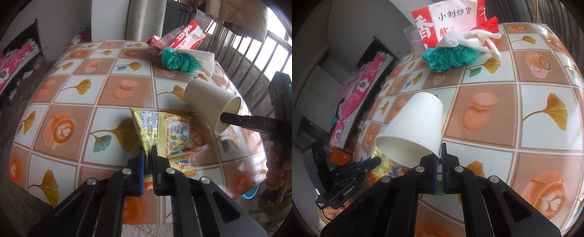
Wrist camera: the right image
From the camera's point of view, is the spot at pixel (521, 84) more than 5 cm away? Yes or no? Yes
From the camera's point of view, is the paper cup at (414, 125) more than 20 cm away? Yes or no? No
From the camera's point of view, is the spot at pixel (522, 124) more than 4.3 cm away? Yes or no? Yes
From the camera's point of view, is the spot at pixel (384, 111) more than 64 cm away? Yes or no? No
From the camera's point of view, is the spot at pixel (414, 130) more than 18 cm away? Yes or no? No
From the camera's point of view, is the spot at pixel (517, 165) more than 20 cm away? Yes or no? No
